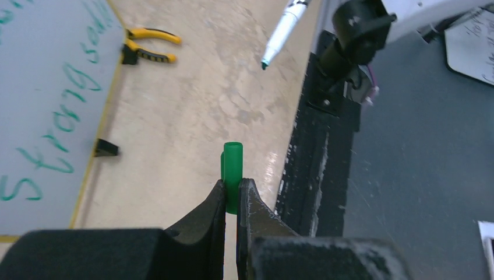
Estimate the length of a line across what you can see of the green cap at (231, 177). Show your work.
Actual span ≈ 1.2 cm
Opposite edges: (221, 177), (242, 178)
Span in the image = √((242 − 221)² + (178 − 177)²) = 21 px
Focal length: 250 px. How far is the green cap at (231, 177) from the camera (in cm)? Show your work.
Depth = focal length × actual span ÷ span in the image = 250 × 1.2 ÷ 21 = 14.3 cm
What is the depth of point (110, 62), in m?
0.334
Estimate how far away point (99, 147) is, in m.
0.297
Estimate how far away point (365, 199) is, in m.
0.409
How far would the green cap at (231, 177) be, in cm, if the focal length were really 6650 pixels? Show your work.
Depth = focal length × actual span ÷ span in the image = 6650 × 1.2 ÷ 21 = 380.0 cm
